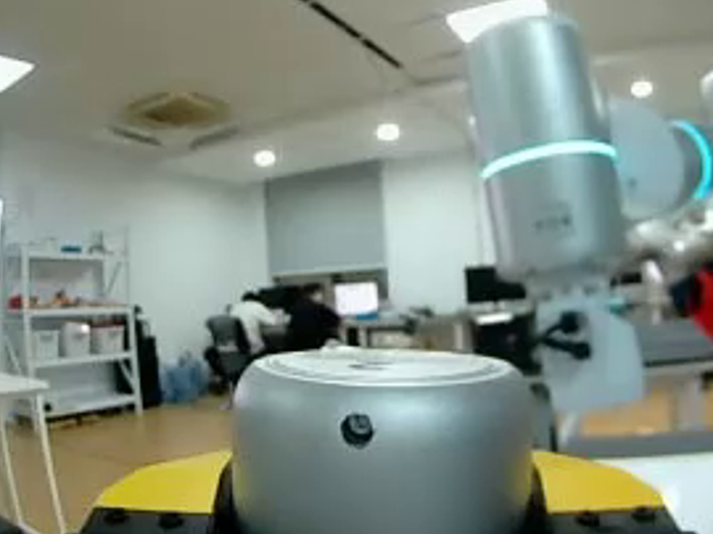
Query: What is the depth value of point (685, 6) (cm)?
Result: Around 282.5 centimeters
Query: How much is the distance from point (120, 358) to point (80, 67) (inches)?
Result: Around 100.8 inches
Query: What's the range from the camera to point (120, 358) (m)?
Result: Around 4.673 meters
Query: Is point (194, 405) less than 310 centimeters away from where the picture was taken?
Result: No
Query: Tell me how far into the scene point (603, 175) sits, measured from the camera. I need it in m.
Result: Around 0.348 meters
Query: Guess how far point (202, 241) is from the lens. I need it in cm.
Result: Around 562.0 centimeters
